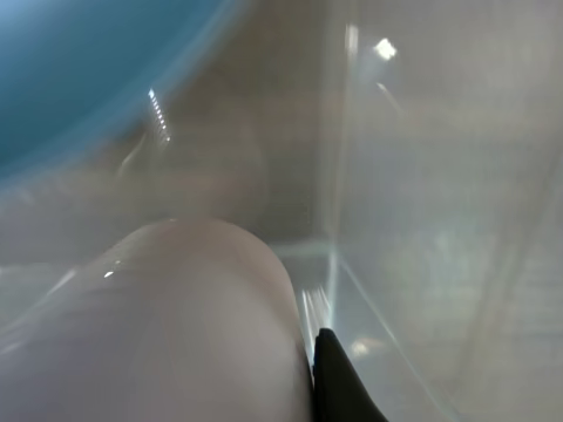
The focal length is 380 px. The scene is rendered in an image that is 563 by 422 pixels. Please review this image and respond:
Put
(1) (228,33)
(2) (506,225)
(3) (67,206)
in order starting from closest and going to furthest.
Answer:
1. (1) (228,33)
2. (3) (67,206)
3. (2) (506,225)

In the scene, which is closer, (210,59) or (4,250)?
(210,59)

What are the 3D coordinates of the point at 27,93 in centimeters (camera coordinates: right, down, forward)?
(-8.3, -3.9, 13.1)

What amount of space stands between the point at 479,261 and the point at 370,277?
0.190ft

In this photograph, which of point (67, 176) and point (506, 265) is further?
point (506, 265)

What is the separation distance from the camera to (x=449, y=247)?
182 mm

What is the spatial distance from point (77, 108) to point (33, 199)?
0.045 metres

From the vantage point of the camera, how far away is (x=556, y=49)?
5.69 inches

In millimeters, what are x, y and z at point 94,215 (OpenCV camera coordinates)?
(-75, 2, 158)

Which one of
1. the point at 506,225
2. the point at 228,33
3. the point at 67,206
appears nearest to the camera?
the point at 228,33

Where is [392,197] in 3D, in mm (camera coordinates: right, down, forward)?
(50, -6, 167)

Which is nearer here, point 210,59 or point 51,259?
point 210,59

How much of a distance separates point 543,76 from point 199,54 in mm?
138

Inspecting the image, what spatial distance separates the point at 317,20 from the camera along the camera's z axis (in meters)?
0.134

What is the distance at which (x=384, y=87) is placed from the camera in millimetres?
146

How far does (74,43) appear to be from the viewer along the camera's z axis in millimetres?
126

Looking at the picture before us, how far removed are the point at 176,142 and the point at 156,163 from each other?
1.2 cm

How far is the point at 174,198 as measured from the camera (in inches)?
6.22

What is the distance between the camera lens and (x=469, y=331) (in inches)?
8.22

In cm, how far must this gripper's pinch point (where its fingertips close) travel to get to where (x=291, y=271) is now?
8.4

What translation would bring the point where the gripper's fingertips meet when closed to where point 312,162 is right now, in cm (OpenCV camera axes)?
(0.6, -5.4, 6.1)

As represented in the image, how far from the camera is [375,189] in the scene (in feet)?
0.539

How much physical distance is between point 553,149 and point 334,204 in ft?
0.340

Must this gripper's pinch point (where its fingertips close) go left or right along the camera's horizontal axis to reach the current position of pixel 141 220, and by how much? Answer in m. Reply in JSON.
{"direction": "left", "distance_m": 0.064}

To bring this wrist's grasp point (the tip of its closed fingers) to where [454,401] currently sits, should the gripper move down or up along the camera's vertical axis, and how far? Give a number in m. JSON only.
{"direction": "down", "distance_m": 0.089}

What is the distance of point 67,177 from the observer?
15.1cm
